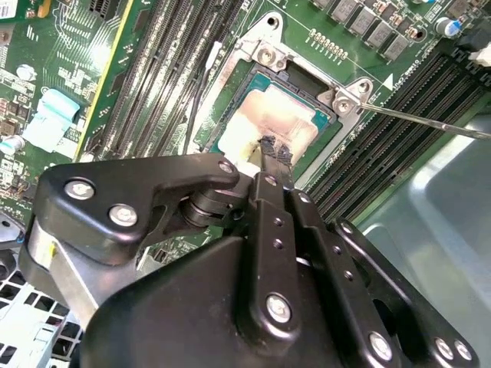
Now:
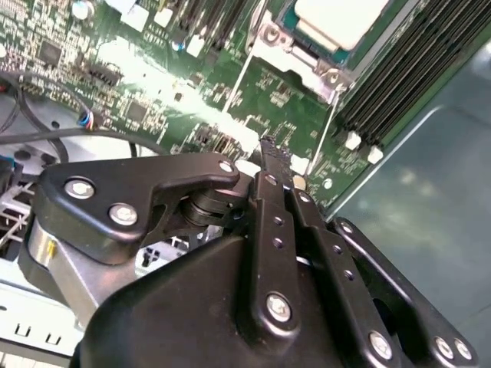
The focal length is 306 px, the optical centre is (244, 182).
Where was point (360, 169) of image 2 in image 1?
hidden
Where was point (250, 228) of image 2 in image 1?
on the gripper
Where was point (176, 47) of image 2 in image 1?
hidden
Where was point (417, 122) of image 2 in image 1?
hidden
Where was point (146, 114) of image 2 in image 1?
hidden
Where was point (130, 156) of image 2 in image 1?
hidden
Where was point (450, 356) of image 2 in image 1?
on the gripper
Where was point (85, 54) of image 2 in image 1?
[21, 176]
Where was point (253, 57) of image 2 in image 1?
hidden
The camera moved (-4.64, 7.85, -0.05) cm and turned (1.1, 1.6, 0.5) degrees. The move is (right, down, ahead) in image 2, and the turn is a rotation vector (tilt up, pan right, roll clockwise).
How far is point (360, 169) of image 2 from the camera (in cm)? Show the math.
Same point in image 1: hidden, so can't triangulate
Depth by eye ~ 23.0 cm
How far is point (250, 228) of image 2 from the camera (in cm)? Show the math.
Same point in image 1: it moves with the camera, so can't triangulate
Depth by eye ~ 9.0 cm
